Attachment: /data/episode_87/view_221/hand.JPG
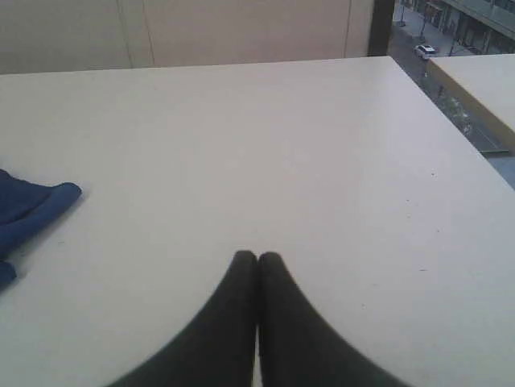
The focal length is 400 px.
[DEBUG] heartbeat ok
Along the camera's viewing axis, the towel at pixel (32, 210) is 379 mm out.
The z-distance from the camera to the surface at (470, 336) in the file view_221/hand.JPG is 272 mm.
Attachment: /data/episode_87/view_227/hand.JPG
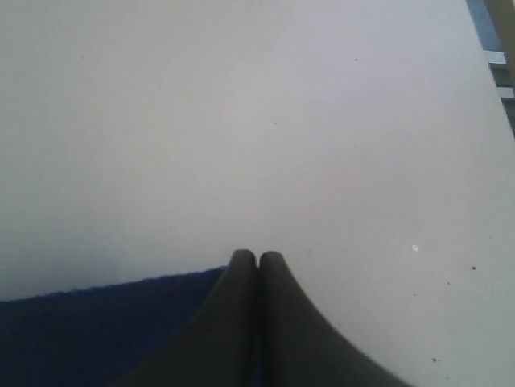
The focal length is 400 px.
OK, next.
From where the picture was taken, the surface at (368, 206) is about 213 mm away.
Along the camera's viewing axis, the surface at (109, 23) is 202 mm out.
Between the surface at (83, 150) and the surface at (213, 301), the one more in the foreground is the surface at (213, 301).
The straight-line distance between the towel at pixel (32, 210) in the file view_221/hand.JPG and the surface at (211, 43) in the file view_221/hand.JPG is 731 mm.
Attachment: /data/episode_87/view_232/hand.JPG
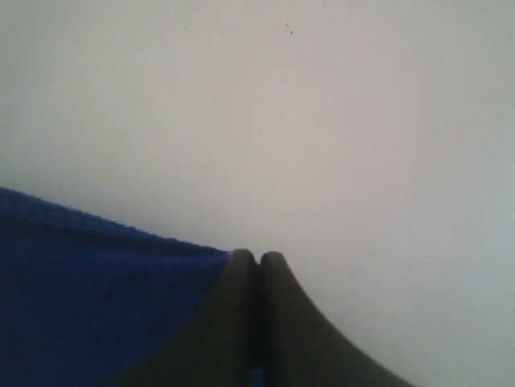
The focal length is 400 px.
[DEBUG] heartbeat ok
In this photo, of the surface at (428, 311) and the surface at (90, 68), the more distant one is the surface at (90, 68).
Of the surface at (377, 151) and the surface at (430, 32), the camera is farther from the surface at (430, 32).
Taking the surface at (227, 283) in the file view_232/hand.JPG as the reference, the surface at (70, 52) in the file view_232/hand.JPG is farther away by 129 mm.
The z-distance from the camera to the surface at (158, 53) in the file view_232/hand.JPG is 230 mm.
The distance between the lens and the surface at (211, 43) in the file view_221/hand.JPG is 1004 mm.
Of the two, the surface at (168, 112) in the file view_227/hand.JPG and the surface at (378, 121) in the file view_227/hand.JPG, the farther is the surface at (378, 121) in the file view_227/hand.JPG.
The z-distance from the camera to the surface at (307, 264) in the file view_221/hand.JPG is 329 mm.
